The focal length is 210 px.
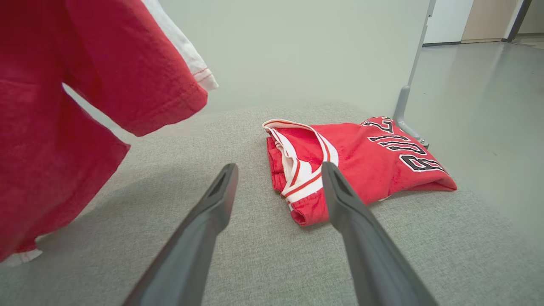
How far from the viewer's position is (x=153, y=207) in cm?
23.1

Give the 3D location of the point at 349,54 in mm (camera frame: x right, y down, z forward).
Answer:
(292, -364, 767)

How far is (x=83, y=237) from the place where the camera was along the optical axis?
204mm

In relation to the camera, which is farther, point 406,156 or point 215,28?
point 215,28

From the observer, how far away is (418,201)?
226 millimetres

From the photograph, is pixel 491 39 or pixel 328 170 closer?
pixel 328 170

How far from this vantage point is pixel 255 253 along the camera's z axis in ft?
0.619

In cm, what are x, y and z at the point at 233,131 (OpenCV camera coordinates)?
(-6.5, -3.7, 36.3)

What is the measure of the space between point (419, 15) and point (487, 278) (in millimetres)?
905

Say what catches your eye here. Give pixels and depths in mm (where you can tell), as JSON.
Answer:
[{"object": "cushion", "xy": [276, 255], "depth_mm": 187}, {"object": "shorts", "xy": [64, 106]}]

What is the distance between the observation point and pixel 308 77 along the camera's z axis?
786mm

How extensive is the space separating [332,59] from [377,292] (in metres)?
0.831

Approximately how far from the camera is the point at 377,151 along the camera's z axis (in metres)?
0.255

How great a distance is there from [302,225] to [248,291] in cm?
6.9

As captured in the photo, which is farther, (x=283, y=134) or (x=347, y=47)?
(x=347, y=47)

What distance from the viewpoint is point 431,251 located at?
183mm

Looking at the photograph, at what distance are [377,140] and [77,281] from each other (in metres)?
0.351

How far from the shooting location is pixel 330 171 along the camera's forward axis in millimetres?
97
